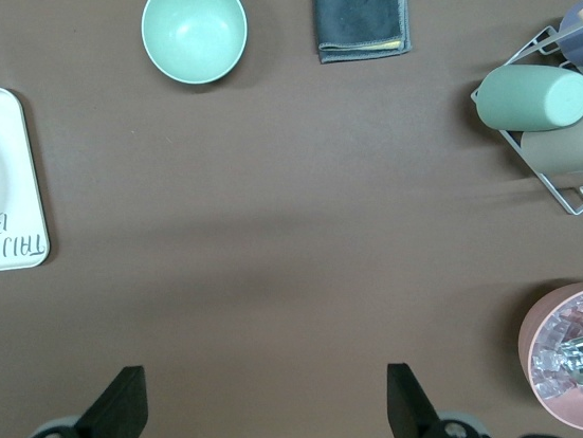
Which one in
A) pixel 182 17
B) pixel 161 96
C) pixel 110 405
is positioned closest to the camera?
pixel 110 405

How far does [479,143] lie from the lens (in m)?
0.570

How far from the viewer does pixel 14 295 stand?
635 millimetres

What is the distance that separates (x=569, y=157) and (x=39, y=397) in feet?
2.705

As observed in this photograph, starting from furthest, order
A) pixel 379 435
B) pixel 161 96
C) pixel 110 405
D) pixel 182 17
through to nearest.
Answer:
pixel 379 435
pixel 161 96
pixel 182 17
pixel 110 405

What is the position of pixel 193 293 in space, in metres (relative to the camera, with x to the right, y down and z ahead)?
(-0.149, 0.113, 0.620)

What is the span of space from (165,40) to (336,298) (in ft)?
1.420

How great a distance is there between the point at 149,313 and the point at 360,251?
334 millimetres

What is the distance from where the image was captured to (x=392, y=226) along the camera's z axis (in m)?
0.592

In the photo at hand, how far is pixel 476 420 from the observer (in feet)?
2.040

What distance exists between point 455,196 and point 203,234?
0.369 m

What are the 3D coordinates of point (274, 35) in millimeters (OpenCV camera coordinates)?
(-23, -254, 567)

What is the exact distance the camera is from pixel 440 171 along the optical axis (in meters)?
0.578

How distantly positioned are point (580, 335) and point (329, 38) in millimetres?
527

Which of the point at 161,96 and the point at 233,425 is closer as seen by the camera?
the point at 161,96

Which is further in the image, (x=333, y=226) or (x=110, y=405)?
(x=333, y=226)

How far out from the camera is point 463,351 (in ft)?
1.998

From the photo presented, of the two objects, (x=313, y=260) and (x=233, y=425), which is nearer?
(x=313, y=260)

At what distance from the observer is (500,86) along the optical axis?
18.40 inches

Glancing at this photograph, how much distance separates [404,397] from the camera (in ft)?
0.401

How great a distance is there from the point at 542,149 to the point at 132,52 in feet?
1.819

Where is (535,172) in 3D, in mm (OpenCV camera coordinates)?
(345, -65, 570)

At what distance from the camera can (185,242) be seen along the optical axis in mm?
611
